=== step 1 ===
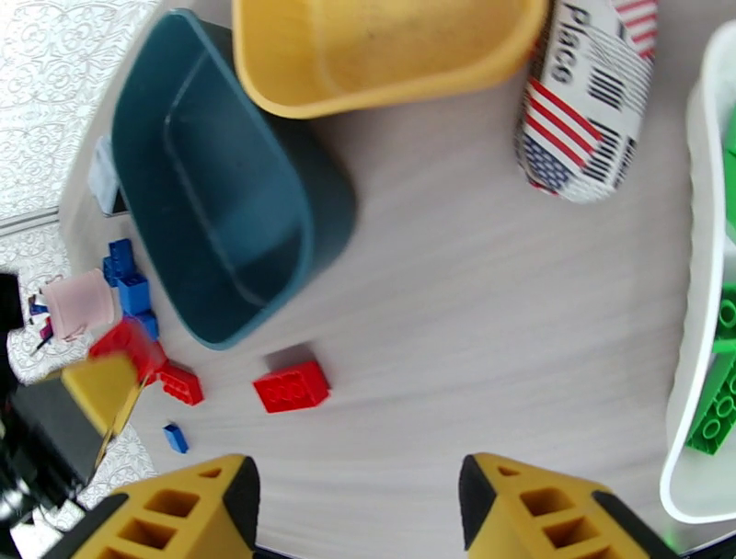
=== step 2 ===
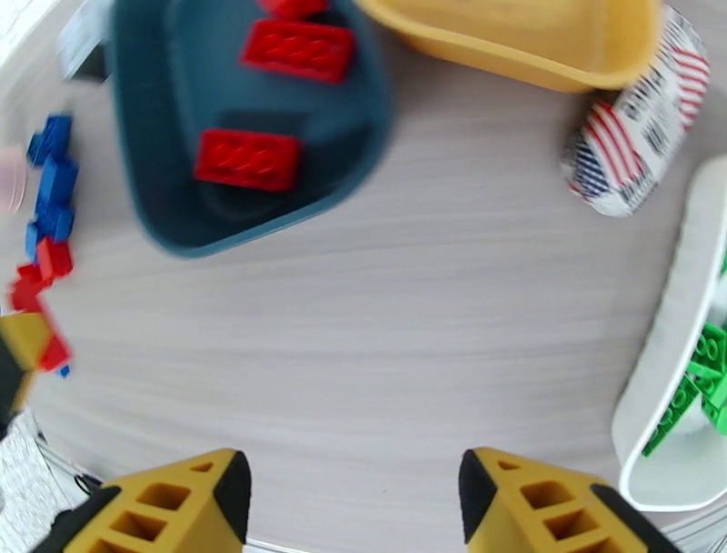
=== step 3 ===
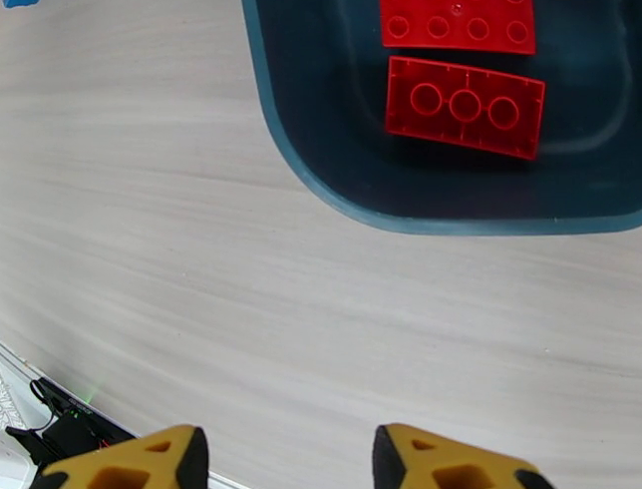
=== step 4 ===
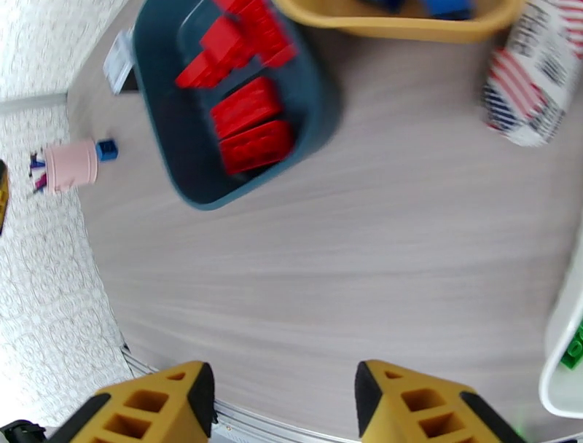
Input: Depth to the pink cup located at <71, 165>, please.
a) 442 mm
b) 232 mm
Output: a) 442 mm
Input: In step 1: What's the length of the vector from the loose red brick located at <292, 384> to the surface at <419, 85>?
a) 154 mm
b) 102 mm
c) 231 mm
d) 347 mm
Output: c) 231 mm
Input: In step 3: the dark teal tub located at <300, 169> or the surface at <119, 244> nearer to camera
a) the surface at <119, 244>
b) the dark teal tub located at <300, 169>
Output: b) the dark teal tub located at <300, 169>
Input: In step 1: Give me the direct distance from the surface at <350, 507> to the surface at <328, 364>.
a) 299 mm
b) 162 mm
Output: b) 162 mm
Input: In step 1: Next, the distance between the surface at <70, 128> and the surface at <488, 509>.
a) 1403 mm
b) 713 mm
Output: b) 713 mm
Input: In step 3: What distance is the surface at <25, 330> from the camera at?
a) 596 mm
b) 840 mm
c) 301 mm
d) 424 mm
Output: d) 424 mm
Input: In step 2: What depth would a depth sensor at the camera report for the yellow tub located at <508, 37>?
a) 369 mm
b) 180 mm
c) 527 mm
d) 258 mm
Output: b) 180 mm
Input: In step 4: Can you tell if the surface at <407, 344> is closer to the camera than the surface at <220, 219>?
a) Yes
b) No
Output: a) Yes
